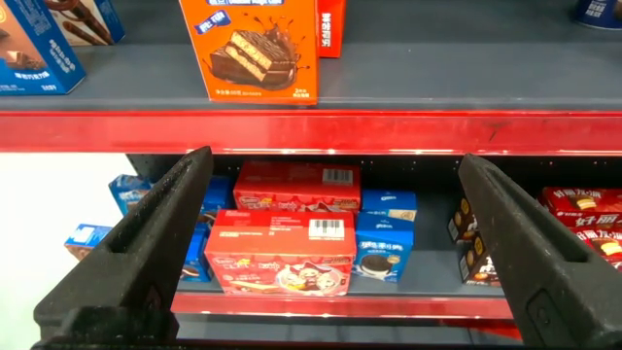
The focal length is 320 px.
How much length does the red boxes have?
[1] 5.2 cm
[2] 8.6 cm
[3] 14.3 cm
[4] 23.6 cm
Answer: [4] 23.6 cm
